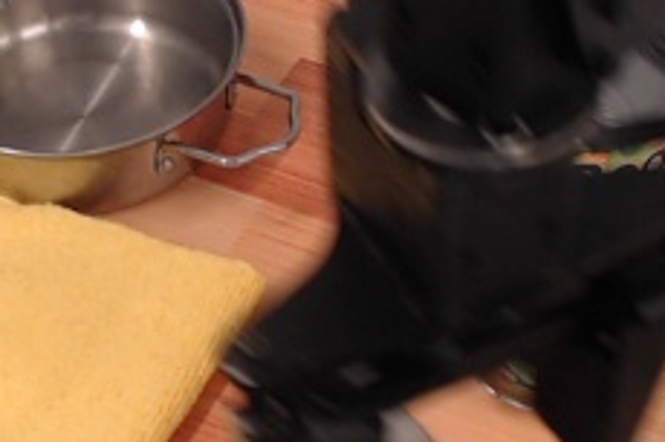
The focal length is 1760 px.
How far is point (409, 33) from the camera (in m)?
0.288
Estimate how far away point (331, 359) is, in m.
0.316
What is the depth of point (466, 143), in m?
0.287
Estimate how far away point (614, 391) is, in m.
0.353
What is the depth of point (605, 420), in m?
0.362
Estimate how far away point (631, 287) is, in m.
0.343
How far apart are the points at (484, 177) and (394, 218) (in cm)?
3.6
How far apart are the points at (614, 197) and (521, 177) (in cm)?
4.6
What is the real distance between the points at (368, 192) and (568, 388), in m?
0.075
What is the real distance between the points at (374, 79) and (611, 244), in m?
0.064
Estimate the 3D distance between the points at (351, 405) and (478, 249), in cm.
4.0
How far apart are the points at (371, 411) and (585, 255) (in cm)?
5.0
